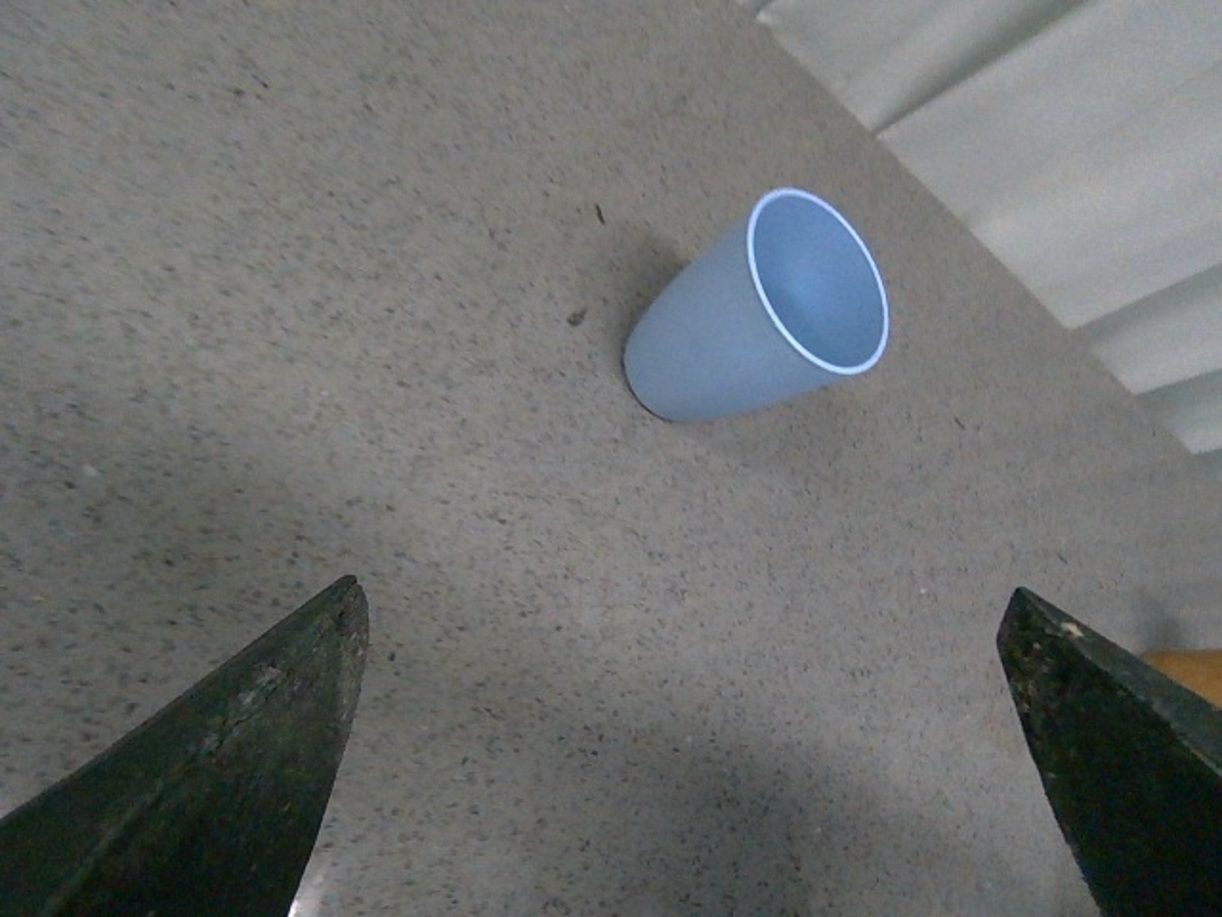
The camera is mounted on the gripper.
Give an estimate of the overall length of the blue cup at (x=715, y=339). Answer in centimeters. 11.4
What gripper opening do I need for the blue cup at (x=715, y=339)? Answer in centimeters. 7.0
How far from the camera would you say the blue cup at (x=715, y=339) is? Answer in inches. 11.7
